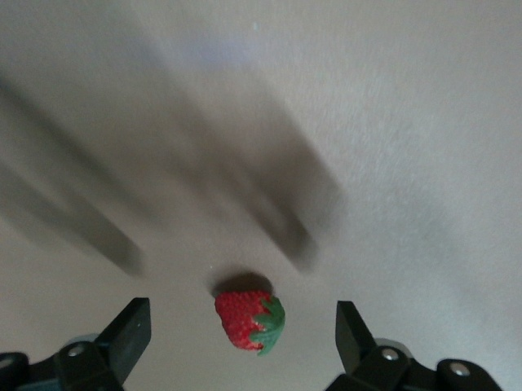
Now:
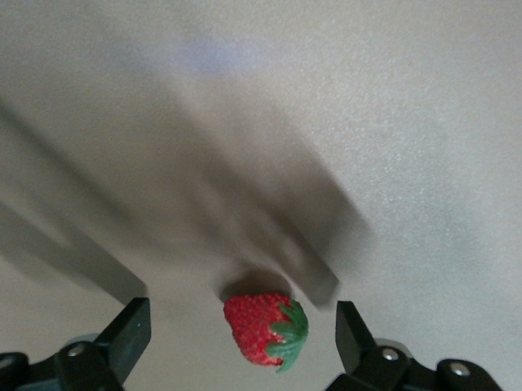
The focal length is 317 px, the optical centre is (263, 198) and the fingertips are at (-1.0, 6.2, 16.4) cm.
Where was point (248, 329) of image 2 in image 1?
[235, 320]
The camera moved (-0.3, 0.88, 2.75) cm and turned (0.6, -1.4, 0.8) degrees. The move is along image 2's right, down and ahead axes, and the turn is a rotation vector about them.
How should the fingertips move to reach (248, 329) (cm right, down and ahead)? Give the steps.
Same point in image 1: (235, 320)
Lens distortion: small
Without the rotation = (235, 320) rotated by (-0.6, 1.4, -0.8) degrees = (244, 324)
Shift in y = 324 − 329 = -5 px, too small to triangulate
Depth by eye ≈ 13.8 cm
Right of the camera = (x − centre x) × depth ÷ focal length = (248 − 263) × 13.8 ÷ 317 = -0.7 cm
Down from the camera = (y − centre y) × depth ÷ focal length = (329 − 198) × 13.8 ÷ 317 = 5.7 cm
From the fingertips = (right, down, depth) − fingertips = (-0.7, 5.7, 13.8) − (-1.0, 6.2, 16.4) = (0.3, -0.5, -2.6) cm
Would closing now pinch that exact spot? maybe
